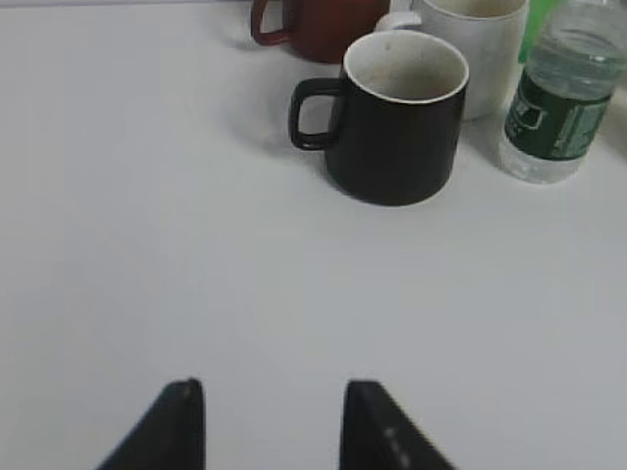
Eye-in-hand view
camera-to-point at (x=214, y=152) distance ... 52.7 cm.
range to the point at (x=606, y=448) ... 38.6 cm.
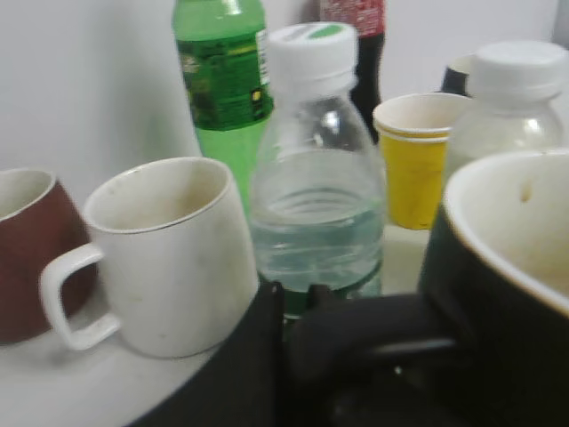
camera-to-point at (x=192, y=49) distance ... 27.0 cm.
range to the point at (x=340, y=378) ... 7.3 cm.
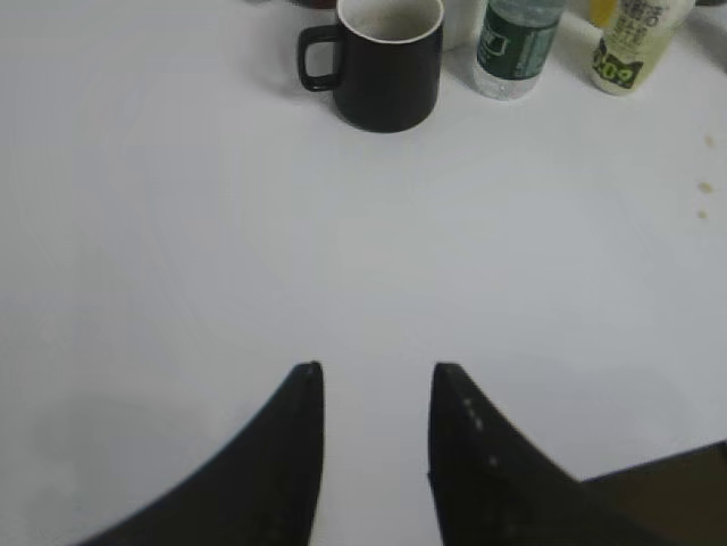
camera-to-point at (x=342, y=32) distance ... 40.6 cm.
range to the point at (x=124, y=303) ... 36.6 cm.
